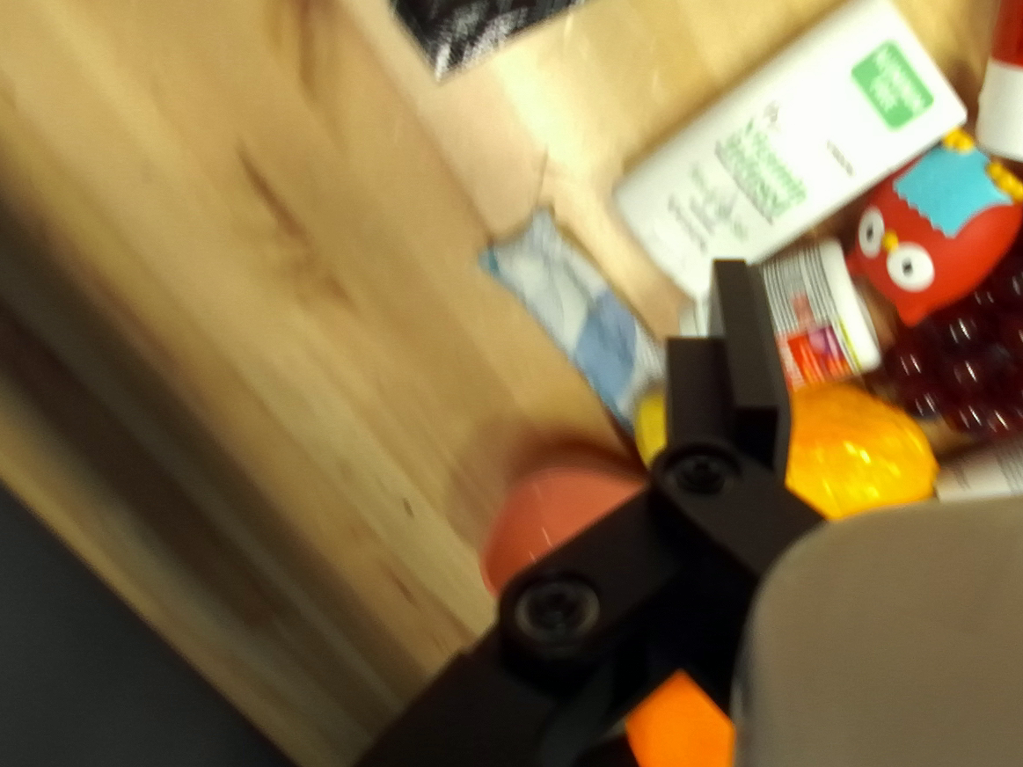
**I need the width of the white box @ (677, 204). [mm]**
56 millimetres.

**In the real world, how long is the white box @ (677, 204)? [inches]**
4.5 inches.

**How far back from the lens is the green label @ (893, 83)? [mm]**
301 millimetres.

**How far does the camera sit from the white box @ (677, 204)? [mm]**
331 millimetres.

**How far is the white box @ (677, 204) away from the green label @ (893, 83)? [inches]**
3.3 inches.

